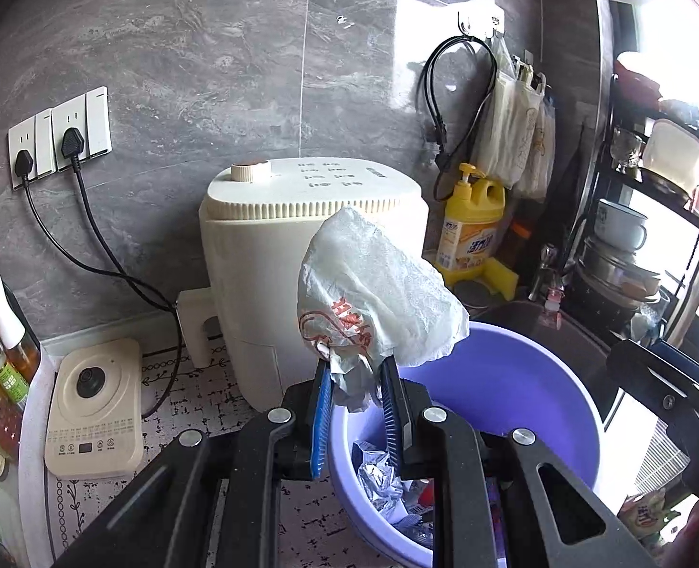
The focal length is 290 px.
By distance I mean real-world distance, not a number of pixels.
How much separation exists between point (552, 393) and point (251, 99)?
17.90 inches

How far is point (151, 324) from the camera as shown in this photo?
0.37 m

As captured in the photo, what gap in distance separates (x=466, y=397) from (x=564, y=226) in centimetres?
52.1

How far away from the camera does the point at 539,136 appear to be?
46.1cm

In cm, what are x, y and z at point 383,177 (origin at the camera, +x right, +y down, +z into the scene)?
(3.2, -9.9, 26.1)

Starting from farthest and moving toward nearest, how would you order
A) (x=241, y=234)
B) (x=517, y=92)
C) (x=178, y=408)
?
(x=517, y=92), (x=178, y=408), (x=241, y=234)

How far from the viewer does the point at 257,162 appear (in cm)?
25.0

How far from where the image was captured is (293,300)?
216mm

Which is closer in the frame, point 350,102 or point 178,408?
point 178,408

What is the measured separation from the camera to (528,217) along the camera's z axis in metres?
0.59

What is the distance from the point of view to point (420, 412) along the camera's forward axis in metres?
0.08

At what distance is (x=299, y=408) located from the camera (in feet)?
0.28

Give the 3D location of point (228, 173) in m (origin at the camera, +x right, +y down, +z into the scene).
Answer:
(-0.122, -0.111, 0.264)

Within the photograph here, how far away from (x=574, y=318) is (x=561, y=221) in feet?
0.72

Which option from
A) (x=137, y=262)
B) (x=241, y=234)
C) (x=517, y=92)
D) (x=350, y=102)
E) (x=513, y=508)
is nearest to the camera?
(x=513, y=508)

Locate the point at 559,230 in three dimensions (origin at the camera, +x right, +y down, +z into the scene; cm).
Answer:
(47.4, -12.4, 53.5)

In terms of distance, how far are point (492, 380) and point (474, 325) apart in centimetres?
5.9

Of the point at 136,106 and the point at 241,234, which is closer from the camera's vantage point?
the point at 241,234

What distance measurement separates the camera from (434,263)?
0.58 m

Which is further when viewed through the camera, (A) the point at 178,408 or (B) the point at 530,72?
(B) the point at 530,72

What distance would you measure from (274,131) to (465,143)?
1.166 feet

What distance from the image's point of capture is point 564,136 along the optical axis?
474mm

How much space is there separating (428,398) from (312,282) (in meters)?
0.06
